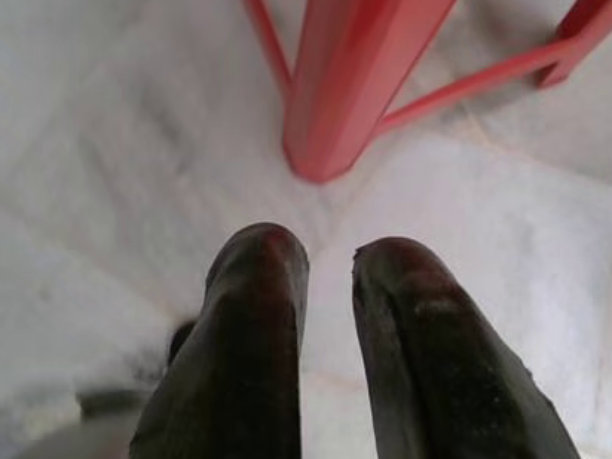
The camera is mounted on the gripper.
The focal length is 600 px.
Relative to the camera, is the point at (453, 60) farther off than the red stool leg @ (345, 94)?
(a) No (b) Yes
b
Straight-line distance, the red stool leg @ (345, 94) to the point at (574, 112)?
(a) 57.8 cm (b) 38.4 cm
b
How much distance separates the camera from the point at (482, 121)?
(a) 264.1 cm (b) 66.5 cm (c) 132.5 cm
b
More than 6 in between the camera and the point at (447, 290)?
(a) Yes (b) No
b
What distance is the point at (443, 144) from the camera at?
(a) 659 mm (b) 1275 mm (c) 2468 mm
a
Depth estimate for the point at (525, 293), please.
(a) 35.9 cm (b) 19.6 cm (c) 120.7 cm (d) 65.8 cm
d
